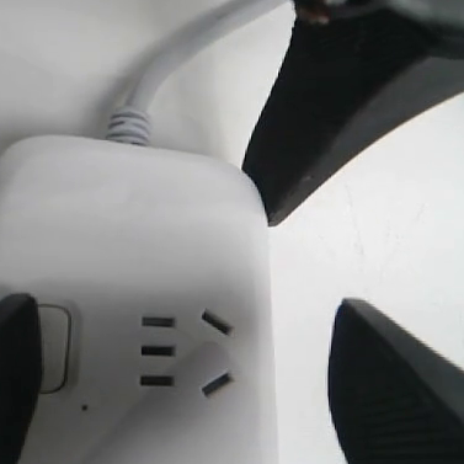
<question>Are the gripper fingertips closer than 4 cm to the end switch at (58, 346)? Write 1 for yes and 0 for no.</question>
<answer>1</answer>
